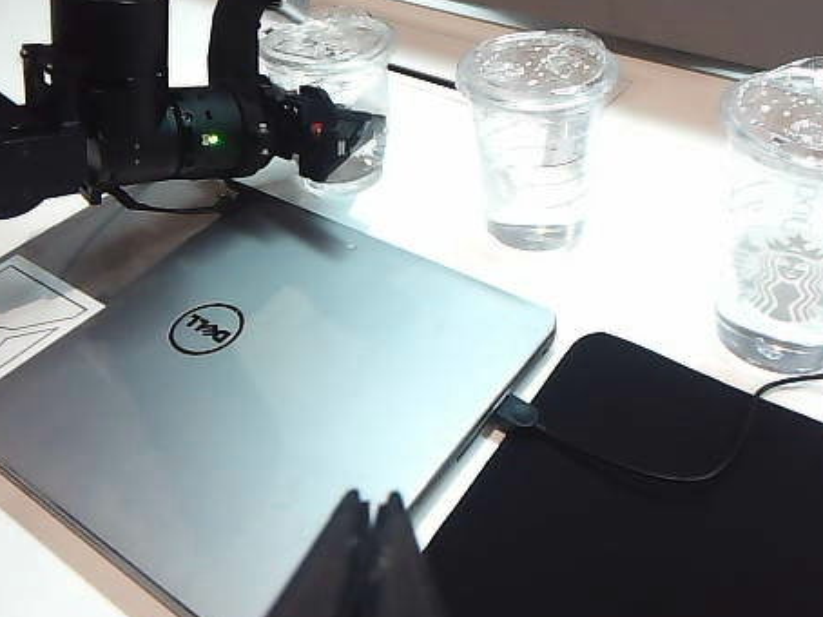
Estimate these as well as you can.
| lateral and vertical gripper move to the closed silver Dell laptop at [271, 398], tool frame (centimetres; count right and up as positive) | -8.9, -21.9 |
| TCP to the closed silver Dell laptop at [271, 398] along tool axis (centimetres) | 24.1 |
